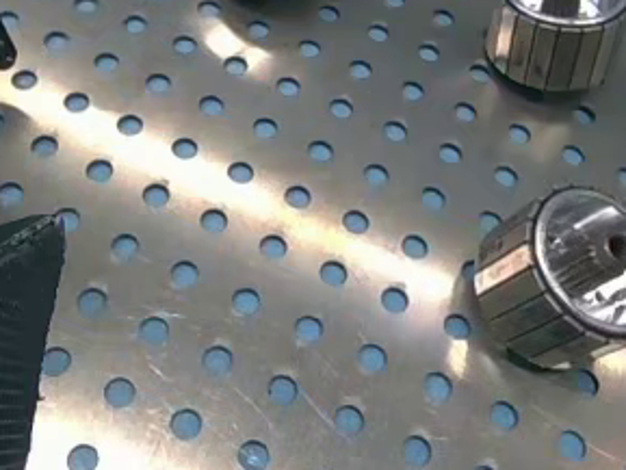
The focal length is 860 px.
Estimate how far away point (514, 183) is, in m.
0.23
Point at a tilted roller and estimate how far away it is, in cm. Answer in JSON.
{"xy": [566, 271], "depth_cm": 18.4}
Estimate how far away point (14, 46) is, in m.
0.23
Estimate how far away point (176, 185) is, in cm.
22.0
